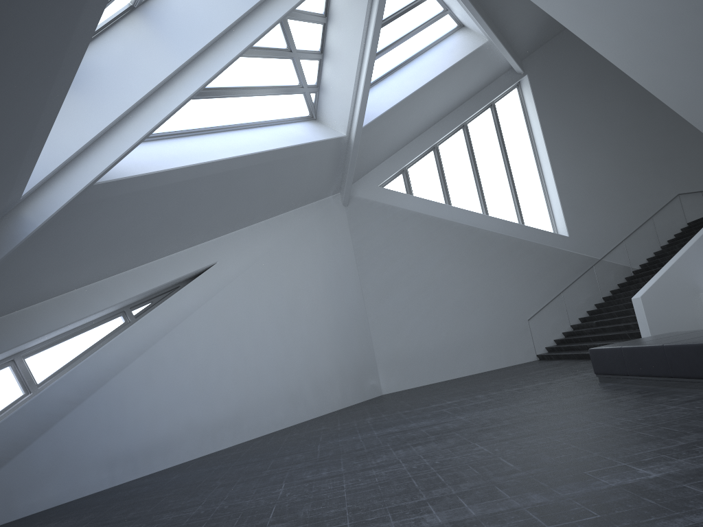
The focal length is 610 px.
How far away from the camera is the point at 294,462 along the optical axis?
7.99m

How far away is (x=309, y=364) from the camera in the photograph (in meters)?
14.5

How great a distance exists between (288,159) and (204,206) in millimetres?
2853

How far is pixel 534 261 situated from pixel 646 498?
54.1 ft

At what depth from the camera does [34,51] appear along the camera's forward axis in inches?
156

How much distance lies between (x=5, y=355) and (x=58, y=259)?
155 centimetres

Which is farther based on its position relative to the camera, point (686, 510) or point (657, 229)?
point (657, 229)

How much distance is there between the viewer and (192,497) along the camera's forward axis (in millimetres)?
6940

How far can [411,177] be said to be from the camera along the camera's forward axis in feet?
64.4

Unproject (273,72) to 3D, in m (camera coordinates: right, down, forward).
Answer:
(-1.75, -4.30, 13.69)

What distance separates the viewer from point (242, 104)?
523 inches

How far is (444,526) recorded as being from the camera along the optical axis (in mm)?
3995

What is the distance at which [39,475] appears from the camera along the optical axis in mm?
8242

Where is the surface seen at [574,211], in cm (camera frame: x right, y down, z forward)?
(756, -178, 2059)

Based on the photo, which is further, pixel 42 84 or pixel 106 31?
pixel 106 31

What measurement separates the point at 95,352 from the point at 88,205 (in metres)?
2.33

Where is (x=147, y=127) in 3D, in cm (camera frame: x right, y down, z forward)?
(-298, -198, 887)

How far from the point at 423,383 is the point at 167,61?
11816 millimetres

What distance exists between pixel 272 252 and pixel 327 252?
2526 mm

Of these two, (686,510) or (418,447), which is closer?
(686,510)

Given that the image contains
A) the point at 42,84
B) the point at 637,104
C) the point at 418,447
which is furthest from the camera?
the point at 637,104

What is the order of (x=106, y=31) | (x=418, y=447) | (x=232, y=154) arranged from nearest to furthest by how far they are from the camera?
(x=418, y=447) < (x=106, y=31) < (x=232, y=154)

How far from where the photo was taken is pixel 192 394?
11.0m
